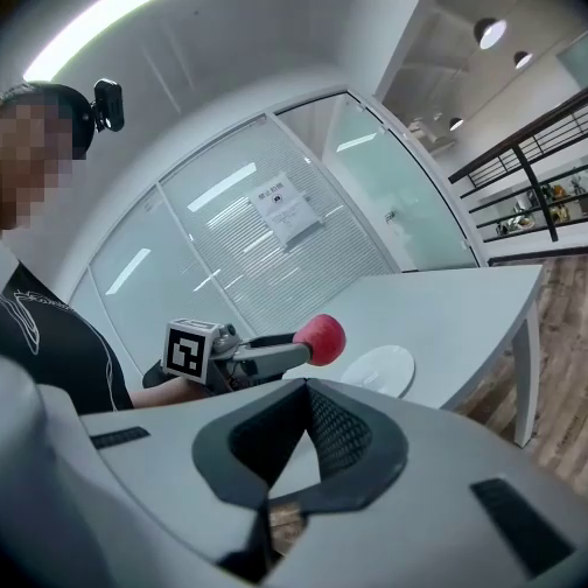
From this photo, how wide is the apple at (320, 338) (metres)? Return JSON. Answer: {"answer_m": 0.054}
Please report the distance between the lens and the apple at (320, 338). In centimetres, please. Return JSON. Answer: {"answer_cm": 22.4}
